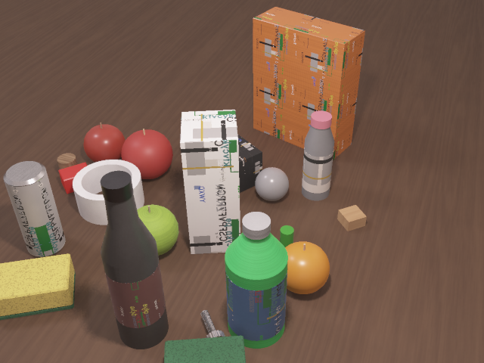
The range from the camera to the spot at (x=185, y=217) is 86 centimetres.
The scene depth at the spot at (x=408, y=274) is 76 centimetres.
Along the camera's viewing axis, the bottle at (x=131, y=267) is 59 centimetres out.
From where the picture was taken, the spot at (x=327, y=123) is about 81 centimetres away.
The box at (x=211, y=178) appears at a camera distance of 72 centimetres.
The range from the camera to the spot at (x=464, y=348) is 67 centimetres.
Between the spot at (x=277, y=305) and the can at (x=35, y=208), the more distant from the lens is the can at (x=35, y=208).
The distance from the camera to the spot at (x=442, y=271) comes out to 77 centimetres.
